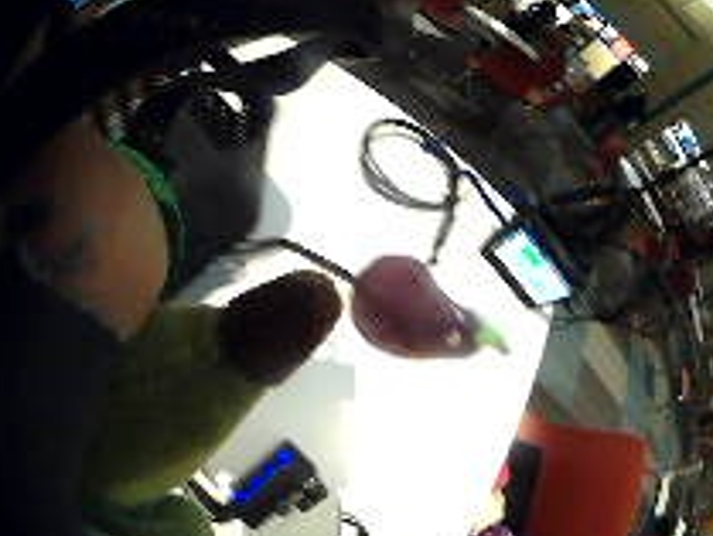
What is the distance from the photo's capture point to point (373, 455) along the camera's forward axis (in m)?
0.216

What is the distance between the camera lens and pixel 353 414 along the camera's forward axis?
227mm

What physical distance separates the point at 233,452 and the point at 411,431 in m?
0.176

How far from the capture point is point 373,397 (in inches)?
9.30

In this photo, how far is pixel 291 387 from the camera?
0.732 feet

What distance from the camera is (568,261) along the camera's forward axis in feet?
0.784

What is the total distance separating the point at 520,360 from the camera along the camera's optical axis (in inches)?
11.33

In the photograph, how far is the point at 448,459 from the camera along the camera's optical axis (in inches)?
8.87

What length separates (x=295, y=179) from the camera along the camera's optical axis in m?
0.290

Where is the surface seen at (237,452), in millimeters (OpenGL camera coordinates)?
(-117, -159, -191)

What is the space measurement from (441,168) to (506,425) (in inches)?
14.70

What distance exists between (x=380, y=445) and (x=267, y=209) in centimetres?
26.5

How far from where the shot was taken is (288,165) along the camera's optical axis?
29.3cm

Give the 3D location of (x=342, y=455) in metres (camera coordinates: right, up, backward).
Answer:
(-0.022, -0.178, -0.211)

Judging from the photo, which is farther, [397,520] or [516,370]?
[516,370]

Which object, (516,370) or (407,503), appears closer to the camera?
(407,503)

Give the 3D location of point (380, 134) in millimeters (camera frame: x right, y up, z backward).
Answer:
(27, 190, -348)

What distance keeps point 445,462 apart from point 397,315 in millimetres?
186

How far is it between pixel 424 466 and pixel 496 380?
0.452 ft

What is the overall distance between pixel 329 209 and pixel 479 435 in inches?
12.50
